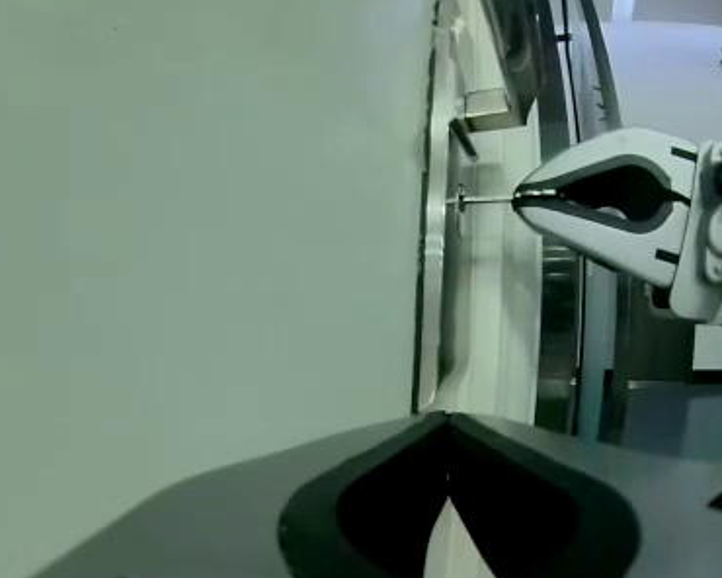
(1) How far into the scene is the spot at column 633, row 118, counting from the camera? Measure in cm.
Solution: 199.2 cm.
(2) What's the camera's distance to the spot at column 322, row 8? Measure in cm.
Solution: 8.9 cm.
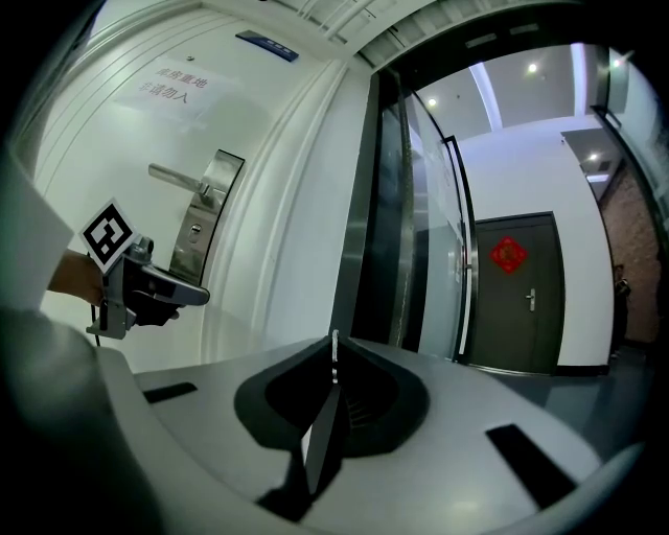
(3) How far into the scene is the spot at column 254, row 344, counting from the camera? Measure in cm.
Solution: 26.9 cm.
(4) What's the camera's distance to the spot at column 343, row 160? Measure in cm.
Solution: 47.1 cm.
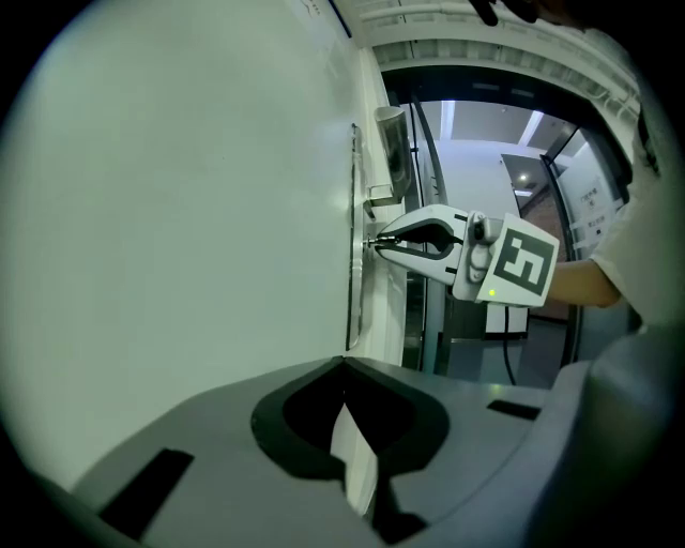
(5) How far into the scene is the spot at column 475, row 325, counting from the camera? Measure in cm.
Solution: 239.4 cm.
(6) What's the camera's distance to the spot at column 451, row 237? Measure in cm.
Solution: 17.0 cm.
